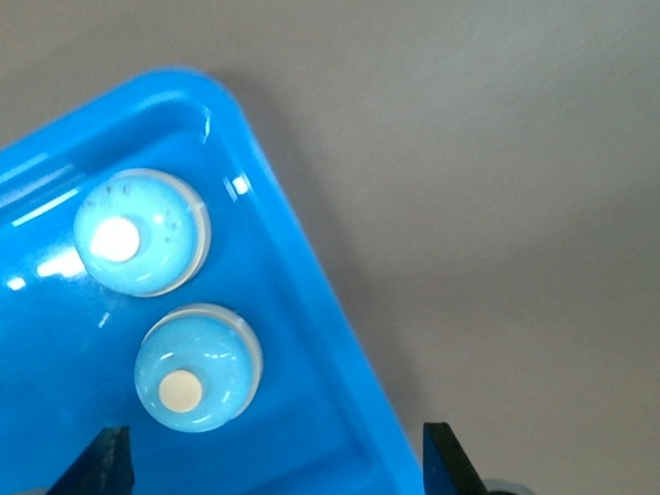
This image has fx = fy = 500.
Which sits in front relative to the camera, point (183,336) or point (579,487)?
Point (183,336)
Which sits in front relative to the camera, point (71,481) or point (88,37)?
Point (71,481)
how far away is point (600,100) from the camera in this shot
0.257 metres
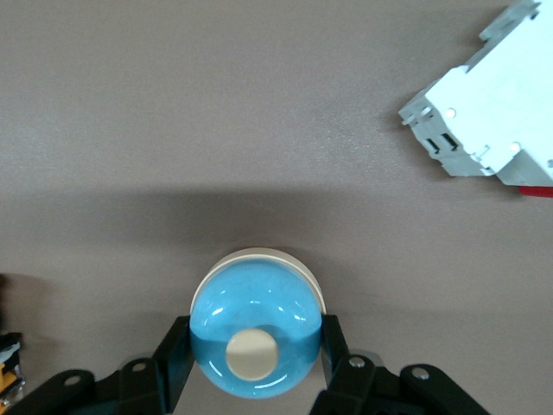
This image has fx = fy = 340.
Which sits in front relative to the camera, point (425,372) or point (29,194)?
Point (425,372)
Which sits in front relative to the camera, point (321,335) or point (181,264)?
Point (321,335)
how far away is point (328,143) from the camera in this shot
0.165 metres
